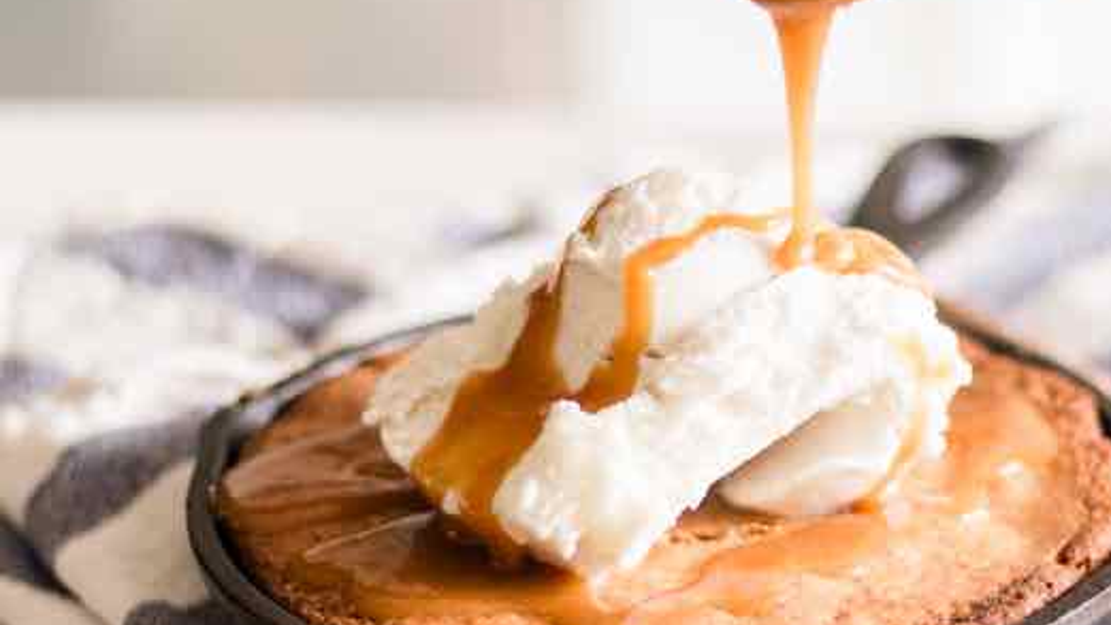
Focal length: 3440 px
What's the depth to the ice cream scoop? 59.5 cm.
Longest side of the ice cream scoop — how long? 10.1 cm.
